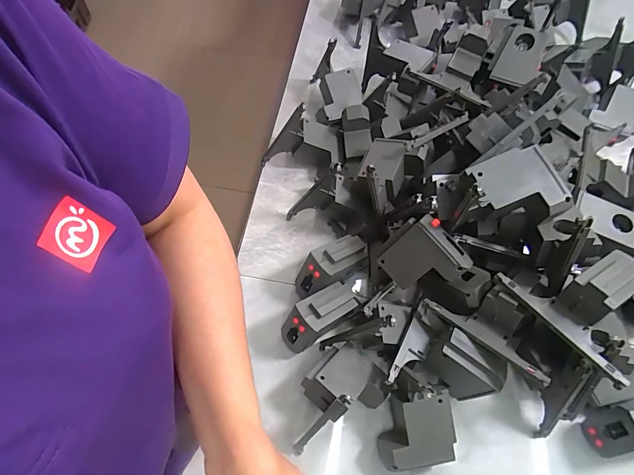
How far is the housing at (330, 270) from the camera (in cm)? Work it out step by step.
Edge pixels: (295, 280), (366, 247)
Real span ≈ 10.3 cm
Span in pixels = √((366 − 295)² + (280 − 247)²) = 78 px
Focal length ≈ 380 px
Depth = focal length × real span ÷ span in pixels = 380 × 10.3 ÷ 78 = 50.2 cm
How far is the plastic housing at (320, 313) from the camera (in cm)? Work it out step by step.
Edge pixels: (282, 340), (352, 285)
Real span ≈ 10.9 cm
Span in pixels = √((352 − 282)² + (340 − 285)²) = 89 px
Depth = focal length × real span ÷ span in pixels = 380 × 10.9 ÷ 89 = 46.5 cm
